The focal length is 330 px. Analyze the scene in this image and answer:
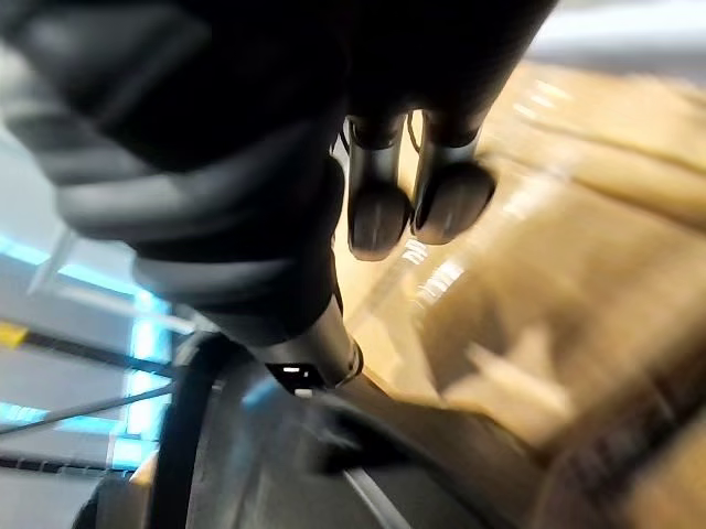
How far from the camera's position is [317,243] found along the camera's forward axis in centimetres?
6.4

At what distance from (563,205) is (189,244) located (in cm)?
20.0

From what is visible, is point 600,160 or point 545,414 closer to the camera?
point 545,414

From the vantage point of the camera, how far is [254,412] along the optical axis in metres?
0.208

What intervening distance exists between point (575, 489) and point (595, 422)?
0.069 ft

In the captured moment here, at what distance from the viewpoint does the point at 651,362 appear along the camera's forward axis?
12.5 cm

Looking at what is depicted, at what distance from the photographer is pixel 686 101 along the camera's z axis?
15.3cm

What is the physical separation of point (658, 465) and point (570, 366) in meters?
0.072

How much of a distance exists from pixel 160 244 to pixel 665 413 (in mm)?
127

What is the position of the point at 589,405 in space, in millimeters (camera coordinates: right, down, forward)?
(75, 38, 100)

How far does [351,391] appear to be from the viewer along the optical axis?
0.405 feet

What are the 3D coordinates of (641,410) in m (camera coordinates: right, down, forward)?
(0.083, 0.037, 0.091)

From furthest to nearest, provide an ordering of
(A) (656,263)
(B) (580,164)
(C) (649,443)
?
(B) (580,164), (A) (656,263), (C) (649,443)

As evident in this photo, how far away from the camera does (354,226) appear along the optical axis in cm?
11.6

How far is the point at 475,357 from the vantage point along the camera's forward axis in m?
0.184

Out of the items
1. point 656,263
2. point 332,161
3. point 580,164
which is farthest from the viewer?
point 580,164

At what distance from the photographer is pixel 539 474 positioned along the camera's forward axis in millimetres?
92

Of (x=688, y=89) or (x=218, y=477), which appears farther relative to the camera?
(x=218, y=477)

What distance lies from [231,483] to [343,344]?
5.64 inches

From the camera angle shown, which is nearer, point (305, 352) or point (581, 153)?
point (305, 352)

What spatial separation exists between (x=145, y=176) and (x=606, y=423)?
0.415ft

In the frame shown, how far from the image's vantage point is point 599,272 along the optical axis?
15.8cm

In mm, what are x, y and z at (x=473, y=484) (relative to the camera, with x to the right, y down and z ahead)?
(34, 54, 86)
